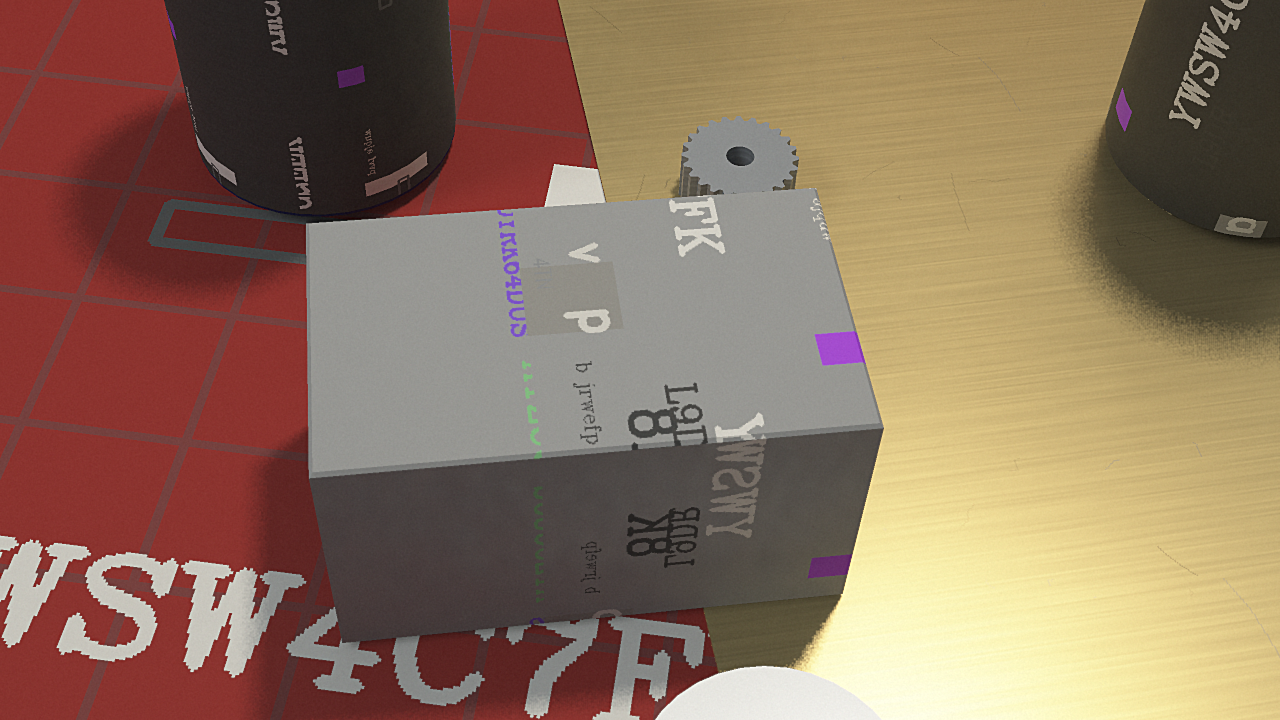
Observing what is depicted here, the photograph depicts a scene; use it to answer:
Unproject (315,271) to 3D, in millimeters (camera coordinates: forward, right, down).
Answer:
(363, -70, -19)

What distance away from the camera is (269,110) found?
43.1cm

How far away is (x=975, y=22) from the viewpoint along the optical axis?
0.529 meters

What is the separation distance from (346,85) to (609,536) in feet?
0.474

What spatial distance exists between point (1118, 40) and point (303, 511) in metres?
0.296

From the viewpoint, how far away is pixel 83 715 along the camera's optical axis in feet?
1.206

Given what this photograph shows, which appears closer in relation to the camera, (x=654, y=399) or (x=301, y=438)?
(x=654, y=399)

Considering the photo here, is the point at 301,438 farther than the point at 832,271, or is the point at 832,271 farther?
the point at 301,438

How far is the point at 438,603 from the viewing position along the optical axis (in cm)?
37.2

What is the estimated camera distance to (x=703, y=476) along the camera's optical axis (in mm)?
347

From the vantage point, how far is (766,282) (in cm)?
36.5

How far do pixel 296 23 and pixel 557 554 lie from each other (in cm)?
14.8

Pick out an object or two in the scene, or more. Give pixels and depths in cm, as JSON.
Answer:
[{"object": "box", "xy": [583, 411], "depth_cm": 34.1}]

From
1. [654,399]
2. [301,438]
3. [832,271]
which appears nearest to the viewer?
[654,399]

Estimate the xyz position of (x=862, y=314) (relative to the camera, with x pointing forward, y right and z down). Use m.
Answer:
(0.449, 0.060, -0.012)

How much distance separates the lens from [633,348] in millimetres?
352

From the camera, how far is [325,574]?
393mm

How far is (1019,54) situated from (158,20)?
26.7 centimetres
